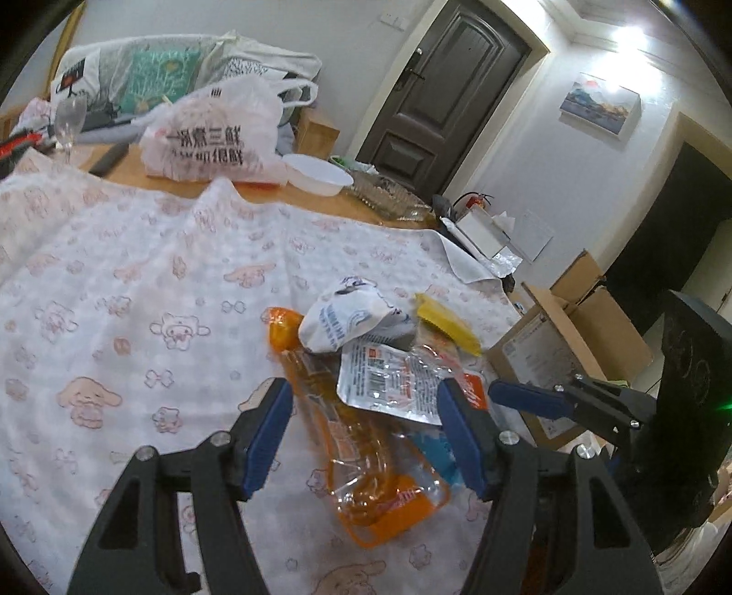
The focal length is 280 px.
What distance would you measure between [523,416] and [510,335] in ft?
0.332

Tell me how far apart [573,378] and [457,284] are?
0.309m

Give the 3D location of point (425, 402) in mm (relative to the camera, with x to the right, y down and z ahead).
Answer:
(39, 60, 172)

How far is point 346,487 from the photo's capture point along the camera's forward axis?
0.134m

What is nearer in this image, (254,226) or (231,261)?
(231,261)

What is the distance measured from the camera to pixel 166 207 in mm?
259

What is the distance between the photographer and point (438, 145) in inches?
75.62

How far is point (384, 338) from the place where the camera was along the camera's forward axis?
0.748ft

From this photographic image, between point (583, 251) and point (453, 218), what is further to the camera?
point (453, 218)

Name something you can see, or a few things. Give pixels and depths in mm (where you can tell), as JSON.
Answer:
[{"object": "cartoon-print cloth", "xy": [137, 284], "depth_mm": 158}, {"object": "wine glass", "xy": [69, 124]}, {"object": "white-and-blue bag", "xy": [348, 316], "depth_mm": 180}, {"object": "orange clear packet", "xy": [366, 458]}, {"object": "dark door", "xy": [449, 87], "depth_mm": 1539}]

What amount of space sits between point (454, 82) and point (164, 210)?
2.222m

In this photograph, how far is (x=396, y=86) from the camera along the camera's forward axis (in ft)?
4.873

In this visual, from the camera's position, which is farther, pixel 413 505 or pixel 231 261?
pixel 231 261

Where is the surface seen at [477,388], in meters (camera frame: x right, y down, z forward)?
(0.093, 0.065, 0.212)

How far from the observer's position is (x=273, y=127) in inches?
13.33

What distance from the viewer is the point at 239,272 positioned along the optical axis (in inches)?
9.79

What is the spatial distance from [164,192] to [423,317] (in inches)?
14.00

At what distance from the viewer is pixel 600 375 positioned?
173mm
